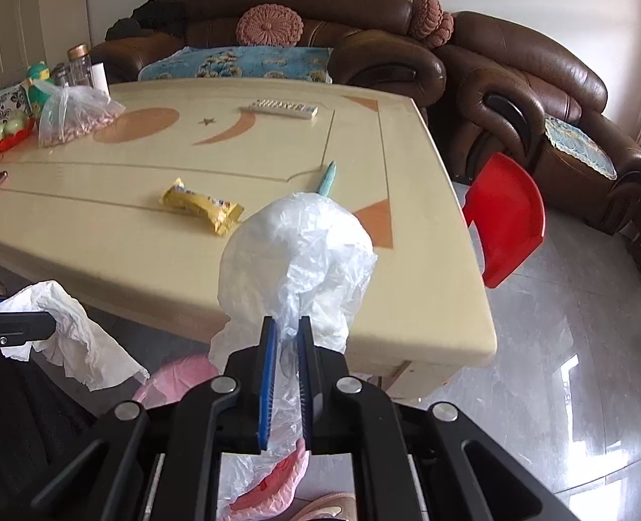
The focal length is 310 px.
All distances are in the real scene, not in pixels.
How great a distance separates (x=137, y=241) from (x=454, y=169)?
142.6cm

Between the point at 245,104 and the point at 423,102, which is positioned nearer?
the point at 245,104

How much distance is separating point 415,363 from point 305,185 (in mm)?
271

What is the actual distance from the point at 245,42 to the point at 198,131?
1244mm

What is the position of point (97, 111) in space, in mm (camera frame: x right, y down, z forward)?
(-492, -335, 500)

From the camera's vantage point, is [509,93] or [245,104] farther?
[509,93]

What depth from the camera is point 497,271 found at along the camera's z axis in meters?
0.487

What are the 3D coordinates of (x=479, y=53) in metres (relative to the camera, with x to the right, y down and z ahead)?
(0.989, -1.198, 1.358)

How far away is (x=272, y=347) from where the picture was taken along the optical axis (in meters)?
0.095

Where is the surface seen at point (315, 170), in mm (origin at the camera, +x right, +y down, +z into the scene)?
(-5, -134, 450)

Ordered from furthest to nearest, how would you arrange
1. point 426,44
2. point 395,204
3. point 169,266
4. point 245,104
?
1. point 426,44
2. point 245,104
3. point 395,204
4. point 169,266

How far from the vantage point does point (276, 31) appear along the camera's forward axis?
4.343 ft

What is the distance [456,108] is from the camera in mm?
1177

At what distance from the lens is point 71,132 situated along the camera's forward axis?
1.591 feet

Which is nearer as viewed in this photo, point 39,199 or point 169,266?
point 169,266

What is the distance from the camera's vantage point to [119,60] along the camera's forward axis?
1100mm

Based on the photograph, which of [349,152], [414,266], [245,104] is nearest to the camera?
[414,266]

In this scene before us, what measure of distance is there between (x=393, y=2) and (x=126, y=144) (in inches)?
67.48

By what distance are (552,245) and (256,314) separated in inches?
61.49

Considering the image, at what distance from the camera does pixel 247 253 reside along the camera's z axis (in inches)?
4.59

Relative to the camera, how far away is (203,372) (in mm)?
444

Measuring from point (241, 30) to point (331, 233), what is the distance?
177.3 cm

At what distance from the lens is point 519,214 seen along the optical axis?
482 millimetres
